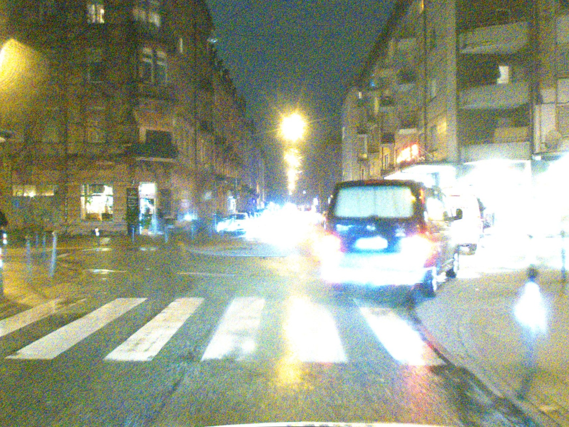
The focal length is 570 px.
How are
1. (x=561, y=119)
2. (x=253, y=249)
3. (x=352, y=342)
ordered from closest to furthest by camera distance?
(x=352, y=342), (x=253, y=249), (x=561, y=119)

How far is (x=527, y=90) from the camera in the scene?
27.3 meters

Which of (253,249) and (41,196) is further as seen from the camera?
(41,196)

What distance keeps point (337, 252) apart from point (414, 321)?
163 cm

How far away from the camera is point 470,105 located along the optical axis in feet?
95.2

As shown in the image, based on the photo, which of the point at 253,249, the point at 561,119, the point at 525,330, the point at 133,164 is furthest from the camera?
the point at 133,164

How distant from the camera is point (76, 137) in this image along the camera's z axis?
34988 millimetres

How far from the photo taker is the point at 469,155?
2849 cm

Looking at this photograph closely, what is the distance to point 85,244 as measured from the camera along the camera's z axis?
28548mm

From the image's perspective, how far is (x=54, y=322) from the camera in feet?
24.7

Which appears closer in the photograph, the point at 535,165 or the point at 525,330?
the point at 525,330

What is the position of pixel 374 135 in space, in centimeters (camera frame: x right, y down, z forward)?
(867, -719, 5487)

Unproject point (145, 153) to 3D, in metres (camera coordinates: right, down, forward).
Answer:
(-8.40, -3.47, 34.92)

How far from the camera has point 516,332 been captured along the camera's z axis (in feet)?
17.5

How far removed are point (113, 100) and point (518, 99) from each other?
22953mm

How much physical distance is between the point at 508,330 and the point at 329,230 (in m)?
4.57

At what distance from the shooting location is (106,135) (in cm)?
3498

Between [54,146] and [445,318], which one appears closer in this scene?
[445,318]

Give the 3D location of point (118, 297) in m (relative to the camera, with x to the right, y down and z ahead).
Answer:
(-2.81, 1.35, 9.81)

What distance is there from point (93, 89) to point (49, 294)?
2700 cm

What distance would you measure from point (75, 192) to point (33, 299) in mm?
26826

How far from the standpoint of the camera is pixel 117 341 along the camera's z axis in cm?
672

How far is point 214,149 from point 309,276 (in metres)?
47.9
